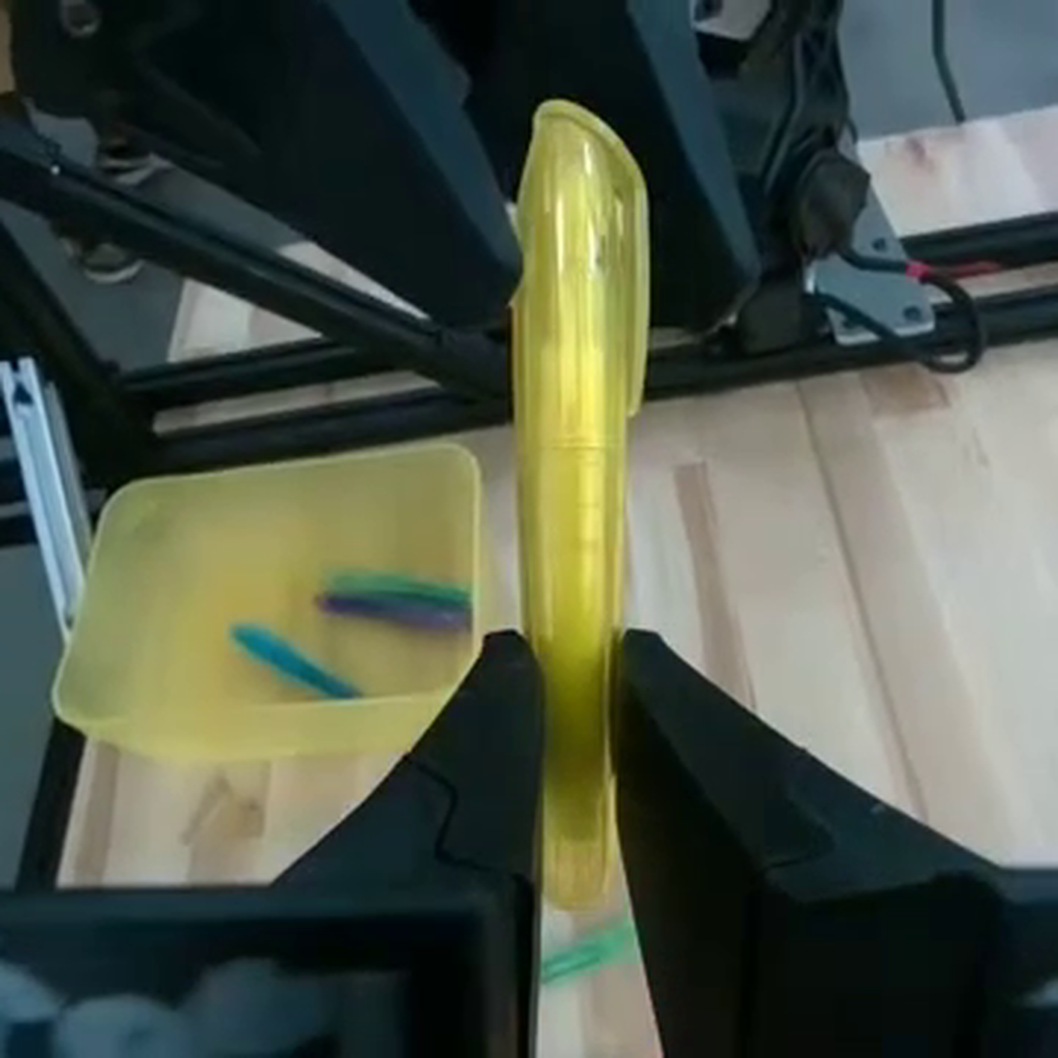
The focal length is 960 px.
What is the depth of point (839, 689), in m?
0.411
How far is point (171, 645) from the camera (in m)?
0.481
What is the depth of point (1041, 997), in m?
0.036
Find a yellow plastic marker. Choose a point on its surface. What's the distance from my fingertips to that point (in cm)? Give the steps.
Where the fingertips would meet: at (591, 687), depth ≈ 10.9 cm
Yellow plastic marker: at (580, 307), depth ≈ 10.0 cm
Ahead = object depth − fingertip depth = 10.0 − 10.9 = -0.9 cm
Right of the fingertips ≈ -0.2 cm
Down from the fingertips ≈ -4.1 cm
Distance = √(ahead² + right² + down²) = √((-0.9)² + (-0.2)² + (-4.1)²) = 4.2 cm
